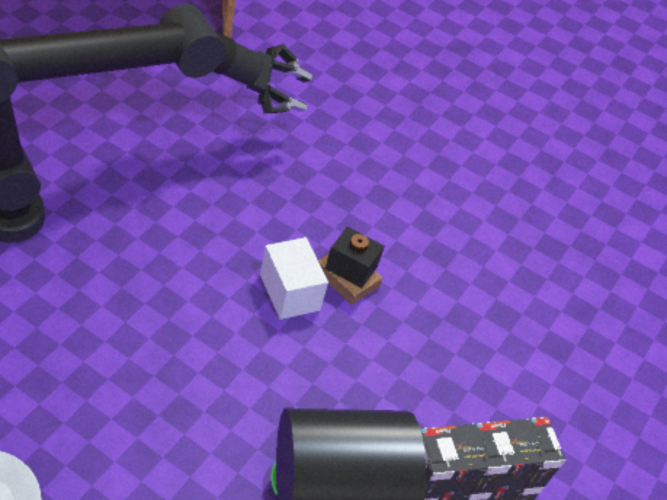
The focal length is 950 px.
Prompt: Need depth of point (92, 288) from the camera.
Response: 1.48 m.

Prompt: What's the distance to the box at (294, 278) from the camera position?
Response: 1.47 m.

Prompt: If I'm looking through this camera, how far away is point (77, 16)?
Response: 1.90 m.

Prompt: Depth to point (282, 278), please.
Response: 1.46 m.

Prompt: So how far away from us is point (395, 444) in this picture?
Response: 0.68 m.

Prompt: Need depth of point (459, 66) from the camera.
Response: 2.00 m.

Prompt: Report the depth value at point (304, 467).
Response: 0.66 m.

